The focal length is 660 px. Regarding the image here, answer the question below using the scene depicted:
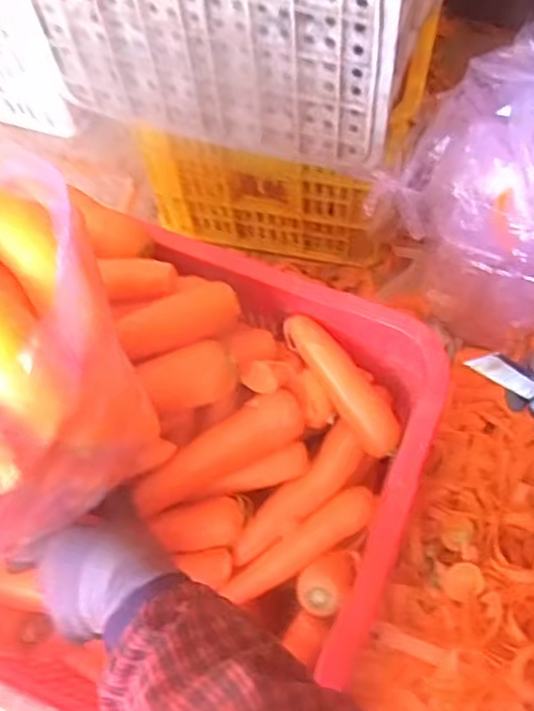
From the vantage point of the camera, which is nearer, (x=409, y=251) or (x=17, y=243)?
(x=17, y=243)

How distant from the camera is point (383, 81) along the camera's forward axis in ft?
1.890

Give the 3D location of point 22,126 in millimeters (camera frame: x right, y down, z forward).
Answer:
(-396, -373, 1146)

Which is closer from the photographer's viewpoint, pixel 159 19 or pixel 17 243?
pixel 17 243

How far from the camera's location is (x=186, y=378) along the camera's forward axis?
0.601m

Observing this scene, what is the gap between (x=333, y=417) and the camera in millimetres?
671

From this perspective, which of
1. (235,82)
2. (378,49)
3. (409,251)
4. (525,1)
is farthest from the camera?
(525,1)

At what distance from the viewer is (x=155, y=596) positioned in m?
0.432

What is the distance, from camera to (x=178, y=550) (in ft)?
2.054

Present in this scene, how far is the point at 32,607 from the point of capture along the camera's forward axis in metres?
0.588

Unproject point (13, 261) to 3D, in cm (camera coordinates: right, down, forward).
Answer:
(-13.6, -5.1, 37.9)

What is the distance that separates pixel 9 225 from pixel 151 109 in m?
0.373

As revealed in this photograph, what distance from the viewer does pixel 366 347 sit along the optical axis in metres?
0.656

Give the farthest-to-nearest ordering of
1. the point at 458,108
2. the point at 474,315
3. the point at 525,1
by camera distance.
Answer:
the point at 525,1 > the point at 474,315 > the point at 458,108

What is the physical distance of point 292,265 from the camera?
3.215ft

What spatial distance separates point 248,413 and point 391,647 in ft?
0.980

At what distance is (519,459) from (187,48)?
568mm

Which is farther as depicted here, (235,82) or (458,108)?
(458,108)

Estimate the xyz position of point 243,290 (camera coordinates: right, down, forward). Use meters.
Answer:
(-0.021, -0.064, 0.669)

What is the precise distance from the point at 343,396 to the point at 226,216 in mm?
418

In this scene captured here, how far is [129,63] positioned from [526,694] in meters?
0.733

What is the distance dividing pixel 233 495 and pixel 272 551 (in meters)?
0.066

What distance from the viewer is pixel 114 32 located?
0.634m
